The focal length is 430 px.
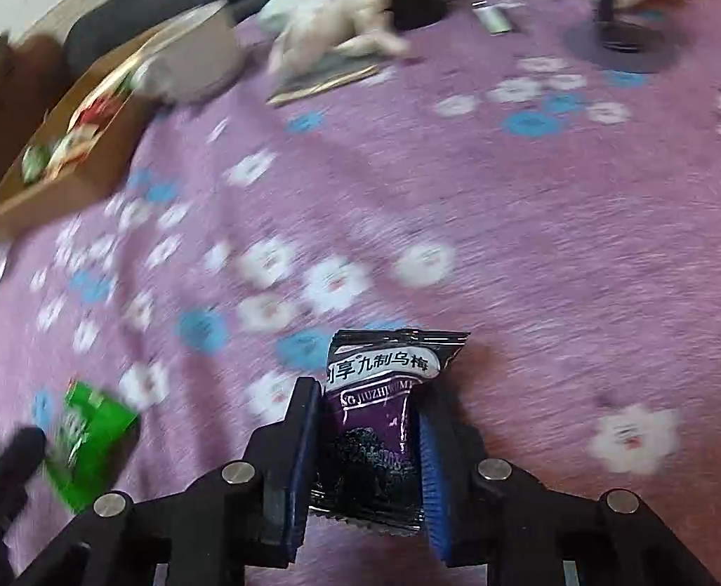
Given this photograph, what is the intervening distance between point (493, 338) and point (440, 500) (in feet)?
0.234

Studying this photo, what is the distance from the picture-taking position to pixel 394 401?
3.98 inches

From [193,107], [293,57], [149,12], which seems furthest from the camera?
[149,12]

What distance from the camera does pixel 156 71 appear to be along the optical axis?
10.89 inches

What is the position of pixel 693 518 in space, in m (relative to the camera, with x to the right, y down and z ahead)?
(0.093, 0.065, 0.082)

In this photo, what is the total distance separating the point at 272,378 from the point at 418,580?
0.083 meters

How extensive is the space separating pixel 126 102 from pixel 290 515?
34.8 cm

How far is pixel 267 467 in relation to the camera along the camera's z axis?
0.267 feet

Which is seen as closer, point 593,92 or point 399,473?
point 399,473

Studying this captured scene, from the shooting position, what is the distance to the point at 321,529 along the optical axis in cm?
11.5

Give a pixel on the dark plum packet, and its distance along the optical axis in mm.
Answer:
[379,421], 100 mm

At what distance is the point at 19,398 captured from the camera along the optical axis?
186mm

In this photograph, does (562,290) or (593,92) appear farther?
(593,92)

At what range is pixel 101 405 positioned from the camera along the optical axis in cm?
15.3

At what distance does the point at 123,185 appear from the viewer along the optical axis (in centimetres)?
27.9

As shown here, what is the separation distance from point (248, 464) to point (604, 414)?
0.322ft

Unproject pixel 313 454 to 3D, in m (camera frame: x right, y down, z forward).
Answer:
(-0.011, 0.037, 0.094)

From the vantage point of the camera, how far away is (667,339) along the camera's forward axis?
11.3cm
